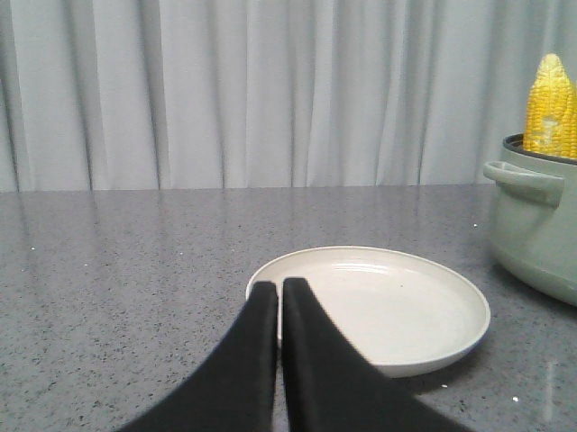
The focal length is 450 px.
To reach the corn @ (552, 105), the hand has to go right.
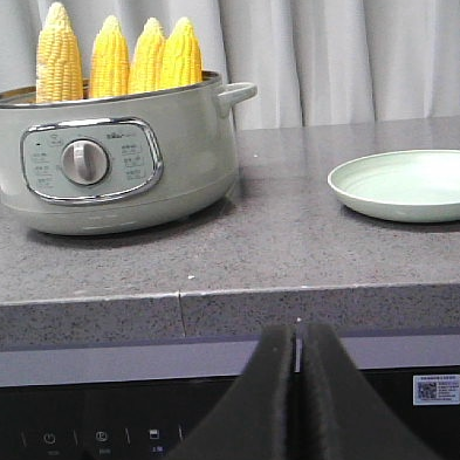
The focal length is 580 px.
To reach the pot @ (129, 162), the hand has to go left.
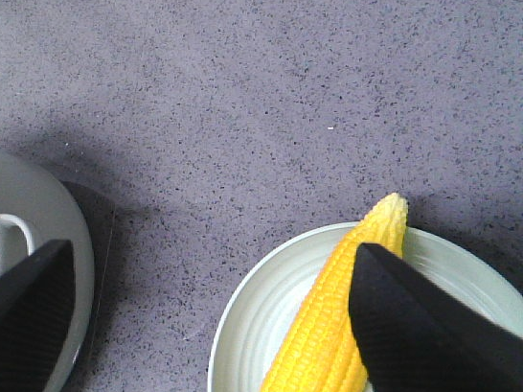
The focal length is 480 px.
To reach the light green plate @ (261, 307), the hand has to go right.
